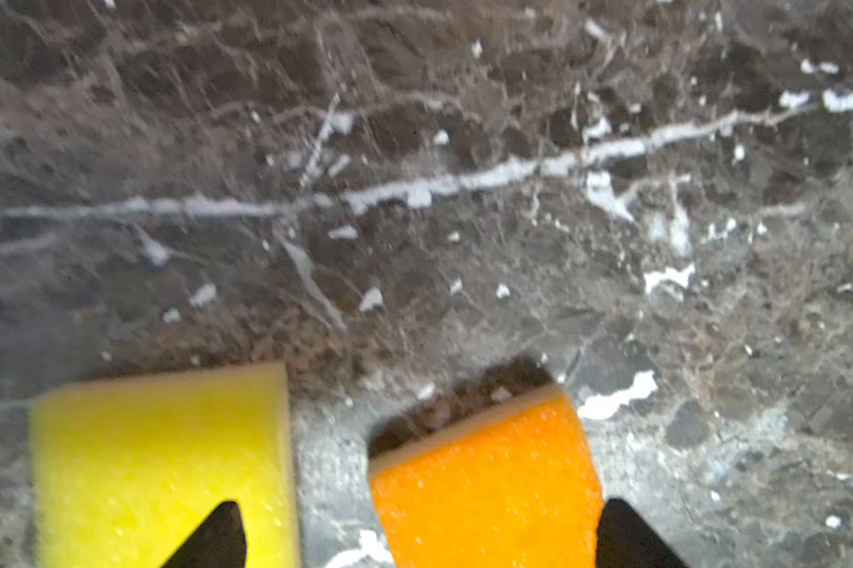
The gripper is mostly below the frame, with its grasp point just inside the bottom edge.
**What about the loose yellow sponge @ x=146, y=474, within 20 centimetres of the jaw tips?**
yes

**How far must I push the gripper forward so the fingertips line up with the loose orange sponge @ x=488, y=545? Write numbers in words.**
four centimetres

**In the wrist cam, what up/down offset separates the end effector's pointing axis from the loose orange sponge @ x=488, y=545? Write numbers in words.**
six centimetres down

